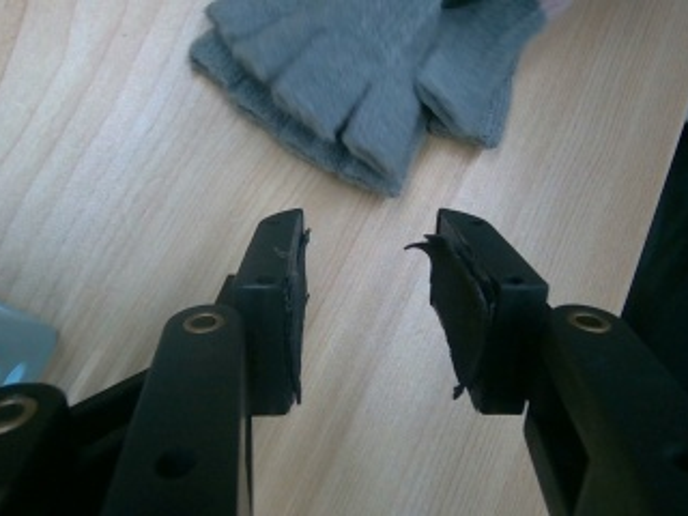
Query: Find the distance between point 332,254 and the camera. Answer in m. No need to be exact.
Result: 0.17 meters
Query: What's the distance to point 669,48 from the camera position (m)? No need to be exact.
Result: 0.22 meters
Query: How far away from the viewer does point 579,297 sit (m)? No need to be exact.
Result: 0.19 meters
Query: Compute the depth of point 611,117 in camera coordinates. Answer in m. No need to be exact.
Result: 0.21 meters
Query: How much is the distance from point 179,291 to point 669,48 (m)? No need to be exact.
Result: 0.24 meters
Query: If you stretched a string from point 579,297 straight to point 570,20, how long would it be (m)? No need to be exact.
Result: 0.13 meters
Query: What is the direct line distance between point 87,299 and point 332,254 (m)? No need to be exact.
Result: 0.08 meters
